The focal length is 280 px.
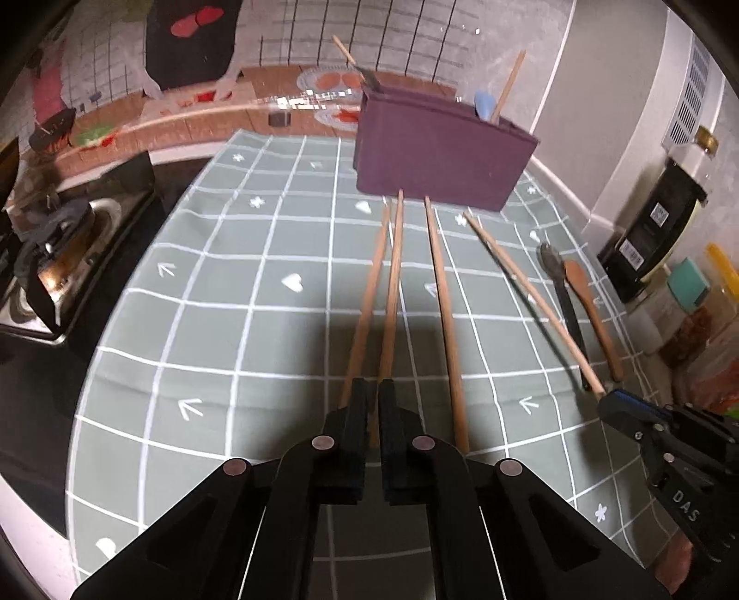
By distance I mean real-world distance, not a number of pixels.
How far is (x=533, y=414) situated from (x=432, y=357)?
7.8cm

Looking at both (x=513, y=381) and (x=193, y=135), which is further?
(x=193, y=135)

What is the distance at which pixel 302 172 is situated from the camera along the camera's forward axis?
284 millimetres

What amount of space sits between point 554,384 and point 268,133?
1.475 ft

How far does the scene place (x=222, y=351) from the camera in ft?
0.482

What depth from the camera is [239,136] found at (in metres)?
0.306

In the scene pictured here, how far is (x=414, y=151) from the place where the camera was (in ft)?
0.767

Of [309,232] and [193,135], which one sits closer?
[309,232]

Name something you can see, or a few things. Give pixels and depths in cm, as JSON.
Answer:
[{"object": "purple utensil holder", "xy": [439, 153], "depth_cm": 23.6}, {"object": "grey-green checked mat", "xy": [222, 286], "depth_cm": 17.4}, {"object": "wooden chopstick", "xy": [393, 282], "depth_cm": 19.8}]

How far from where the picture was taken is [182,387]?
0.128m

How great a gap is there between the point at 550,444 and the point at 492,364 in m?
0.069

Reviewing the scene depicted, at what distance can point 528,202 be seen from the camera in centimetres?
32.4

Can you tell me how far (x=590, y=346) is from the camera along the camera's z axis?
19.6 cm

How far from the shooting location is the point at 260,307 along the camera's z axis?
0.559 feet

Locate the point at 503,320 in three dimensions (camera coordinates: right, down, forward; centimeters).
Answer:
(9.9, 0.6, 19.8)

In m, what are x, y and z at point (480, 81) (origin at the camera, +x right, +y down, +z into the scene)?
(0.160, -0.338, 0.290)

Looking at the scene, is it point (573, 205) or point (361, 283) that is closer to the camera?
point (361, 283)

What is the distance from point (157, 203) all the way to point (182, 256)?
0.362ft
